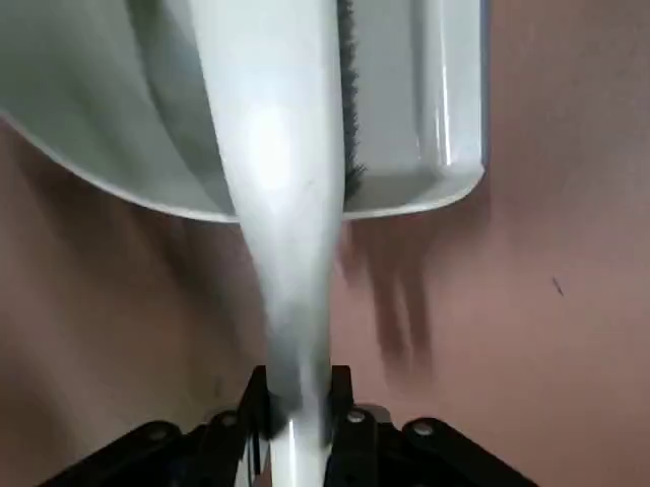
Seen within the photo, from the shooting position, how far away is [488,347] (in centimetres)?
20.6

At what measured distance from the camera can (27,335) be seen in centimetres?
25.4

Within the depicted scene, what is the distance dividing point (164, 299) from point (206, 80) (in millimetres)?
152

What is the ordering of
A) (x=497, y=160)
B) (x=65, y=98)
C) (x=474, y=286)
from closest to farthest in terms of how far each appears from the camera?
(x=65, y=98) → (x=497, y=160) → (x=474, y=286)

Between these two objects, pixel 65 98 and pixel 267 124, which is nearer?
pixel 267 124

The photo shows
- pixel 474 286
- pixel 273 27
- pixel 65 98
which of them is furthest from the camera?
pixel 474 286

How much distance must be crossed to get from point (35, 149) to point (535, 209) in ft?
0.805

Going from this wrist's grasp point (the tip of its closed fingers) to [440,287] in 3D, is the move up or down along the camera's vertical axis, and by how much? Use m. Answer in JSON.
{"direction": "up", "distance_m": 0.033}

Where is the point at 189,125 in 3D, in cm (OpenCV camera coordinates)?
(-5.8, -5.1, 16.6)

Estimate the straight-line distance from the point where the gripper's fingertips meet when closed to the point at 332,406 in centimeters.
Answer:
3.9

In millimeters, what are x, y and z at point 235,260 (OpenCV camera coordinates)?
(-48, 8, 207)

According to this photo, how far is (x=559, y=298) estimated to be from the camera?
0.622 ft

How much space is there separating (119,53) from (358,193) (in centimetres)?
11.3

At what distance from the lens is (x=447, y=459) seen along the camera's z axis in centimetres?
8.9

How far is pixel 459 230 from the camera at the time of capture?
0.600 feet

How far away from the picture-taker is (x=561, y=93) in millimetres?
154

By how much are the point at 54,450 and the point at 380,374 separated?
26.5cm

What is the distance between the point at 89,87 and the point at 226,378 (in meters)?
0.174

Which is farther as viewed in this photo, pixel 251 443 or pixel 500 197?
pixel 500 197

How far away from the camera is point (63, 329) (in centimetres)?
24.7

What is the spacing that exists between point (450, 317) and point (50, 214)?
0.222 m

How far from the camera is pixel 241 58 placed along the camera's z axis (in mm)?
101

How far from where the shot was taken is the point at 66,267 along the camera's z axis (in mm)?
227

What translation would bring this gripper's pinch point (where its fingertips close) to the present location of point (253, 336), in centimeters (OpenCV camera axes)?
(-3.4, -0.2, 7.1)

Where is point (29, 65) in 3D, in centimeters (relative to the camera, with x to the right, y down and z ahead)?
(-10.3, -6.3, 13.6)

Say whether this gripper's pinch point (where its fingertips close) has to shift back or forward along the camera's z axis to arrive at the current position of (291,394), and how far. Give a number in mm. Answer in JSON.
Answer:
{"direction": "back", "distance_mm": 28}

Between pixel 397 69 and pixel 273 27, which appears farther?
pixel 397 69
